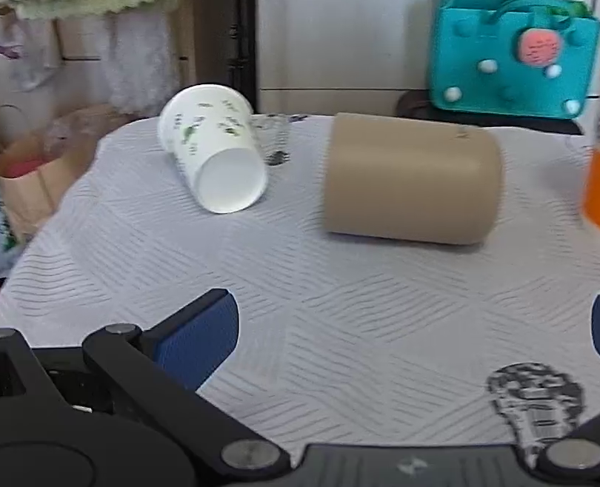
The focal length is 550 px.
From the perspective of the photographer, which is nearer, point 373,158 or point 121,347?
point 121,347

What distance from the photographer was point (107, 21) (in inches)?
38.64

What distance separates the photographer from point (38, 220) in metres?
1.004

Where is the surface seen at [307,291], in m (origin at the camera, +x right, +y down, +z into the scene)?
(0.004, 0.027, 0.313)

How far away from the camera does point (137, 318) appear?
0.965 feet

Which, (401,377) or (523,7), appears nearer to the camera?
(401,377)

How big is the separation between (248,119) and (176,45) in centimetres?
86.5

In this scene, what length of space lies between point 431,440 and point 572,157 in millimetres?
333

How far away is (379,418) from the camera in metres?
0.236

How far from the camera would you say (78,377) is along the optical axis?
94 mm

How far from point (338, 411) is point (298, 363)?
3.5 cm

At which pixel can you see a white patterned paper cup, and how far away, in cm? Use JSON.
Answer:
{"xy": [214, 147], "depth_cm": 35.3}

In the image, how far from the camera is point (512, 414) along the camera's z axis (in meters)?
0.232

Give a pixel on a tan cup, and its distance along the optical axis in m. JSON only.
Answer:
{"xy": [411, 178], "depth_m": 0.309}

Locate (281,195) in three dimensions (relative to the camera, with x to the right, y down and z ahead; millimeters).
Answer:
(-14, -34, 396)

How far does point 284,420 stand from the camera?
23.8cm

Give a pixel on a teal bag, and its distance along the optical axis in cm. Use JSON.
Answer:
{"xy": [510, 55], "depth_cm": 84.8}

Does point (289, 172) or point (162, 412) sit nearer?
point (162, 412)

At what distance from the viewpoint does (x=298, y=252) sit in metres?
0.343

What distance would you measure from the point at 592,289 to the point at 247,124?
0.842 ft

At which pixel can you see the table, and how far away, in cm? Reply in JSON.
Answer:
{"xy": [403, 301], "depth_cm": 30.4}
